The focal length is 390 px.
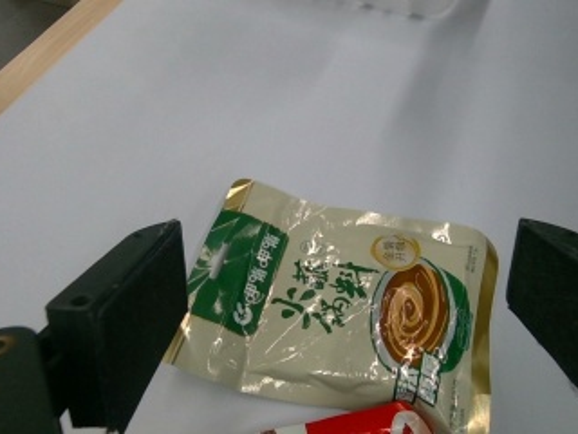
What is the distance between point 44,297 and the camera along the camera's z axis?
0.268 m

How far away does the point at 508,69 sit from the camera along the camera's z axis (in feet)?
1.026

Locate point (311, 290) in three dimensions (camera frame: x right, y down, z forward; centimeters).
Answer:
(1.4, 4.5, 23.9)

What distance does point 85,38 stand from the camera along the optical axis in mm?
410

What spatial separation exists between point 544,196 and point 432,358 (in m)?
0.141

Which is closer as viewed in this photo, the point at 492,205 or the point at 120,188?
the point at 492,205

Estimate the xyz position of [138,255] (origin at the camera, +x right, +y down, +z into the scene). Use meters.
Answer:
(-0.030, 0.008, 0.078)

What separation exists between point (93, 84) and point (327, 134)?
23.2cm

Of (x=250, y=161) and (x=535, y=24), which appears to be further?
(x=535, y=24)

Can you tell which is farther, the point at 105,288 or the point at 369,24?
the point at 369,24

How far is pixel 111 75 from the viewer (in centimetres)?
37.6

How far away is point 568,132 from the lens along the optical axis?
0.275 metres

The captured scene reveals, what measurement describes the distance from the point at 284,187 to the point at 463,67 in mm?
184

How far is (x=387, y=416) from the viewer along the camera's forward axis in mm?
192

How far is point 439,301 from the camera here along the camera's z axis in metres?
0.215

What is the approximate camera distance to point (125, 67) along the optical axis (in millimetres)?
379

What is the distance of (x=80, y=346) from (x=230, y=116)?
0.284 meters

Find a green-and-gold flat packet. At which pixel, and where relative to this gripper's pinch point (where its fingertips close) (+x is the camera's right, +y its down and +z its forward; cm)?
(342, 302), offset (1.7, 4.3, 11.5)
